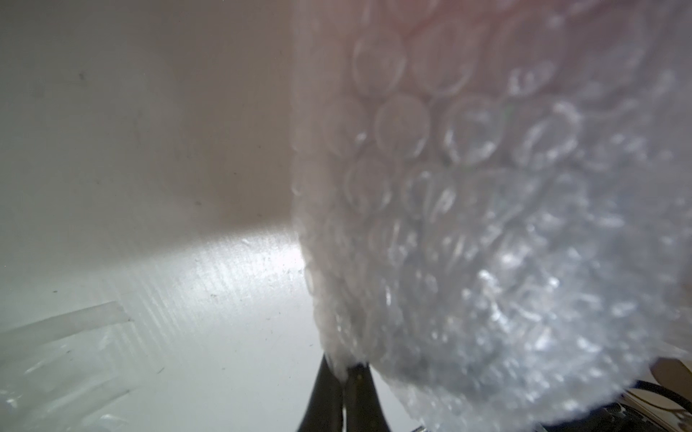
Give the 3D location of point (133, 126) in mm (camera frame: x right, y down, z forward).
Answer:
(-81, -31, 92)

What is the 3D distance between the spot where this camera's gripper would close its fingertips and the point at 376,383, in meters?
0.142

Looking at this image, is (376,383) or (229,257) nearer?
(229,257)

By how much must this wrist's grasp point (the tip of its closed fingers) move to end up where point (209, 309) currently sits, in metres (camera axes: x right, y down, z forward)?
(-0.071, -0.004, 0.032)

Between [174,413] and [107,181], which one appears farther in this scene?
[174,413]

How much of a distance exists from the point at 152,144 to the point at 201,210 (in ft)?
0.100

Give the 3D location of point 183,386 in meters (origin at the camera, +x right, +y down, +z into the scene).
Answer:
(-0.090, 0.090, 0.135)

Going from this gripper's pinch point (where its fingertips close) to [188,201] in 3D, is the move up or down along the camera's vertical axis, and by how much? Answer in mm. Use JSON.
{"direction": "up", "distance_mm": 56}

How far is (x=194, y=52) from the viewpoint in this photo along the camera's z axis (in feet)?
0.302

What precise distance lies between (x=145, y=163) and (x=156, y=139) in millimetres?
10

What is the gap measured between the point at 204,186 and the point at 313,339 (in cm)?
11.2

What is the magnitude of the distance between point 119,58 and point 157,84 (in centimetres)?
1.2

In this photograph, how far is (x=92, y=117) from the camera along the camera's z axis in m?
0.087

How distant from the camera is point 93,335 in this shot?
10.9cm

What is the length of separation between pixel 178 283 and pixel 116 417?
0.260 feet

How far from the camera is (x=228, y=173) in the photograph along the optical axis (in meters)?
0.110

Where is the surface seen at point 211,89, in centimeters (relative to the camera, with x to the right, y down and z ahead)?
(-5.4, -4.7, 9.8)

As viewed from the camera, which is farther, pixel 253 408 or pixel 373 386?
pixel 253 408

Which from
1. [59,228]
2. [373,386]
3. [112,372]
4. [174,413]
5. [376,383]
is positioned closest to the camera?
[373,386]

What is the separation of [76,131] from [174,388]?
127 mm

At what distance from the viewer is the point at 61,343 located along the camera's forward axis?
0.346ft

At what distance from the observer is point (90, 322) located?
0.107 metres

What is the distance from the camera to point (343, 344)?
0.276 feet

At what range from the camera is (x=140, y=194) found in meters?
0.100

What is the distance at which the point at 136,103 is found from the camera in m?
0.090

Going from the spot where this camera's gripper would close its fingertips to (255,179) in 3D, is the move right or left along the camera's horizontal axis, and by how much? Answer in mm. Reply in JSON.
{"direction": "left", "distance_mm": 42}

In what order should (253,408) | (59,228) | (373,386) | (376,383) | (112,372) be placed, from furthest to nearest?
(376,383) > (253,408) > (112,372) > (59,228) > (373,386)
